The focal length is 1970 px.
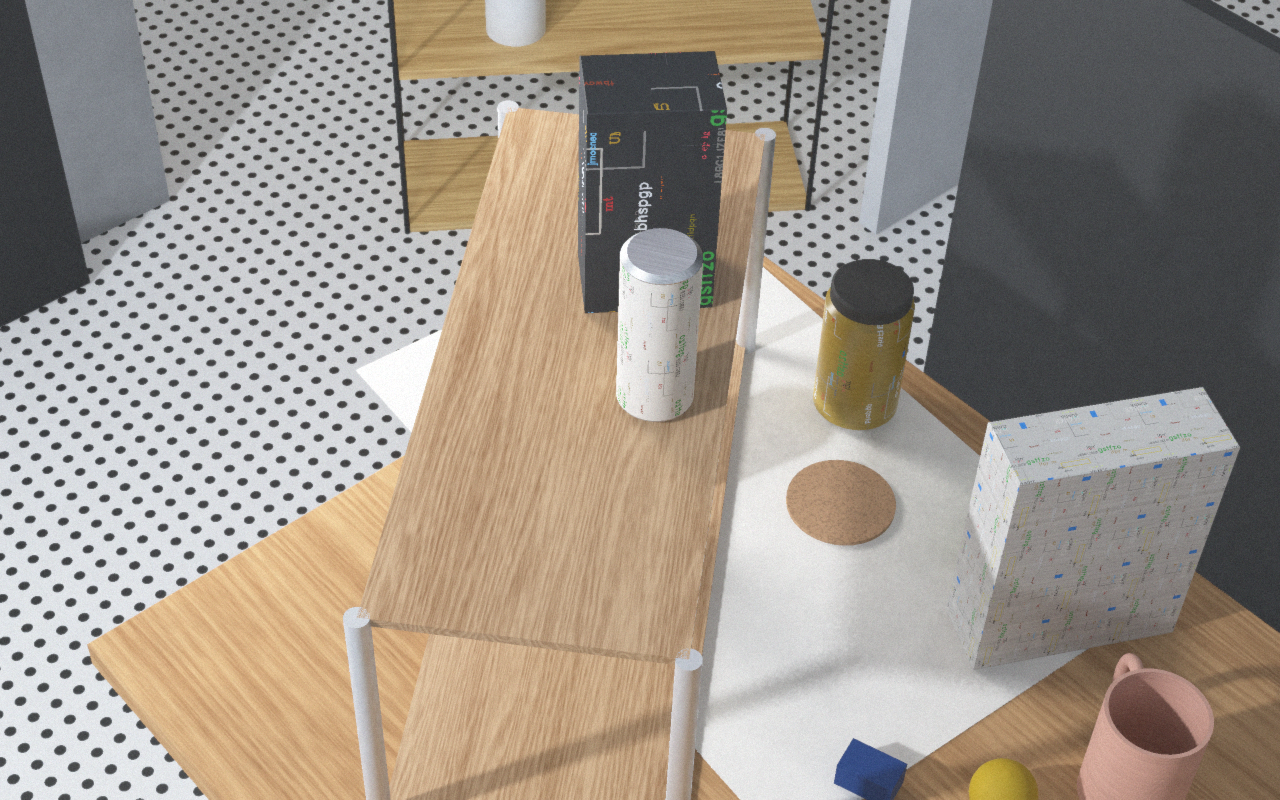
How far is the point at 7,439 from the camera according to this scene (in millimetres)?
2850

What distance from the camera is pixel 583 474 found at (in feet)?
4.268

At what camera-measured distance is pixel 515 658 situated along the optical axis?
1476 mm

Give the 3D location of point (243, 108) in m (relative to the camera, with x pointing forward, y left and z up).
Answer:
(3.402, 0.684, 0.503)

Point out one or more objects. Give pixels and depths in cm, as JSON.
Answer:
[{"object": "box", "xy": [647, 161], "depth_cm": 131.3}, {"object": "mug", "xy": [1152, 726], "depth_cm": 141.3}]

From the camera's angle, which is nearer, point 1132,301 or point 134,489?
point 1132,301

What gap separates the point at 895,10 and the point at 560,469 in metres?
1.789

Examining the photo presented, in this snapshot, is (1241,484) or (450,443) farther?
(1241,484)

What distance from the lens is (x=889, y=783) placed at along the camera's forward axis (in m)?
1.390

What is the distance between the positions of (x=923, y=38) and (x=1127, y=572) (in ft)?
5.474

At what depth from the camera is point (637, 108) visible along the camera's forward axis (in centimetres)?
128.5

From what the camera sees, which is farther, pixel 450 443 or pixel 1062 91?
pixel 1062 91

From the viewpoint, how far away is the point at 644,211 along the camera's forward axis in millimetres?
1344

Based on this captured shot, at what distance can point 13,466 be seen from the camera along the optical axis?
2.814m

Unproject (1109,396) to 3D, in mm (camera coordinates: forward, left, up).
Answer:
(2030, -483, 4)

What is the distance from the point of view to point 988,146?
78.35 inches

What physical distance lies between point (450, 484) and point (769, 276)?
22.83 inches

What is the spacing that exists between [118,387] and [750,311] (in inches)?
59.82
